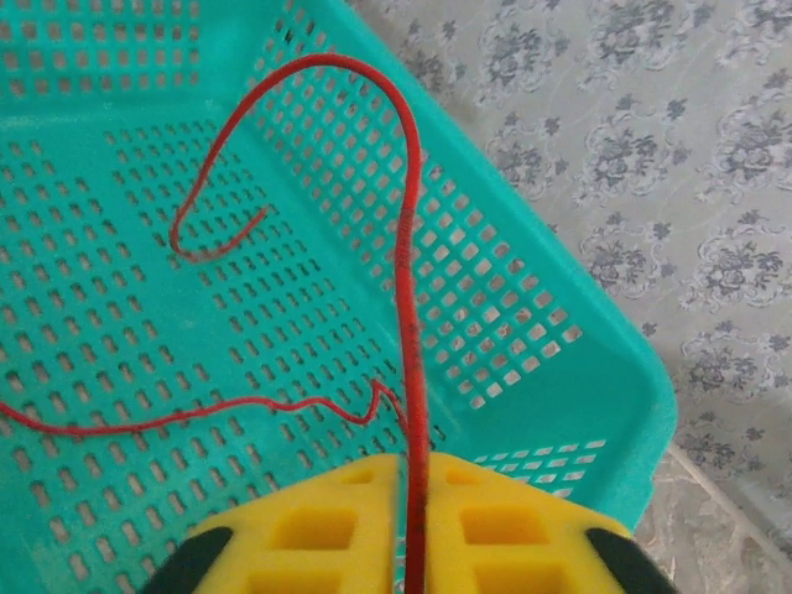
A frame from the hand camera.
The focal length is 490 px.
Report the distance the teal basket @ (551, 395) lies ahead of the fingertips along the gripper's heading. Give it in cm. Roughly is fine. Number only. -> 12
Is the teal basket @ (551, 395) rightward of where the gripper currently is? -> yes
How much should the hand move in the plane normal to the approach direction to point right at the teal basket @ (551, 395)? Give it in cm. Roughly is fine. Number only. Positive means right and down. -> (7, 7)
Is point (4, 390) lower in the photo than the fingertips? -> no
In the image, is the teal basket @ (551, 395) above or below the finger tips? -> above
